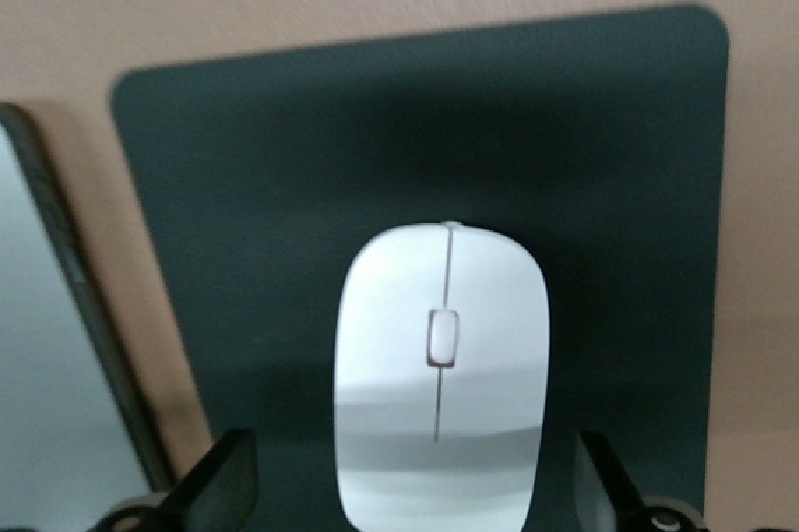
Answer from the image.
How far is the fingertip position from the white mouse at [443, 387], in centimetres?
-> 2.6 centimetres
